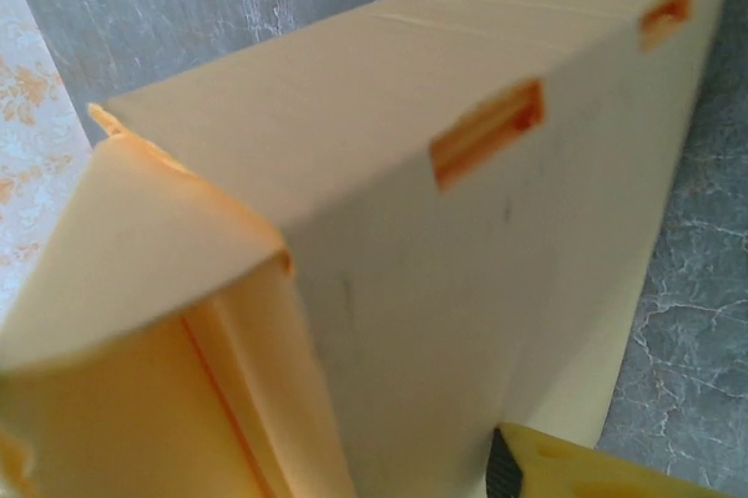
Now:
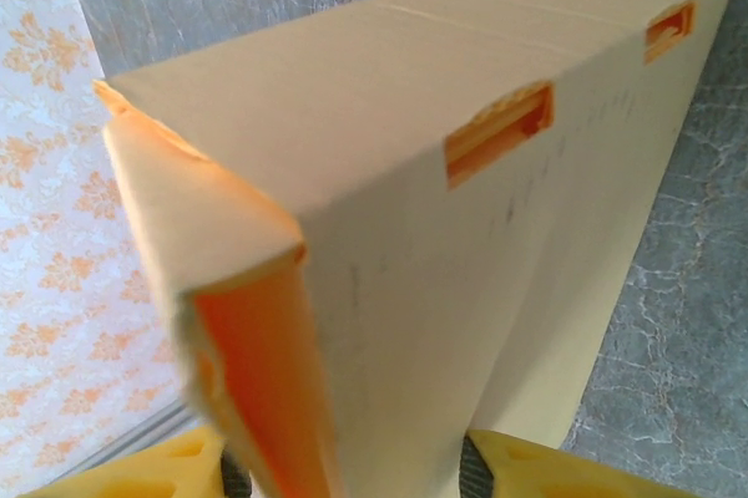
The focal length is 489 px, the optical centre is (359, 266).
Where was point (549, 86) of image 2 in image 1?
moved
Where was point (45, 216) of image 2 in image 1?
[26, 246]
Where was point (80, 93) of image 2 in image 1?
[51, 126]
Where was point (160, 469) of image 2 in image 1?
moved
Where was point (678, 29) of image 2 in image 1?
moved
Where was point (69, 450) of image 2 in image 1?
hidden
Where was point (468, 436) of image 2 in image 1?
on the gripper
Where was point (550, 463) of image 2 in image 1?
on the gripper
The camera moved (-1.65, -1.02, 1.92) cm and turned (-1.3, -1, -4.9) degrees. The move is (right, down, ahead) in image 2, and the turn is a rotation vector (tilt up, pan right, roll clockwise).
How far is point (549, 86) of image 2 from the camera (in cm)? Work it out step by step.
In image 1: it moved, so can't triangulate
Estimated depth ≈ 6.0 cm
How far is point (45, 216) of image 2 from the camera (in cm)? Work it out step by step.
In image 1: (26, 246)
Lens distortion: small
Without the rotation = (26, 246) rotated by (1.3, 1, 4.9) degrees = (41, 207)
Parallax in y = 207 - 216 = -9 px, too small to triangulate
Estimated depth ≈ 45.7 cm
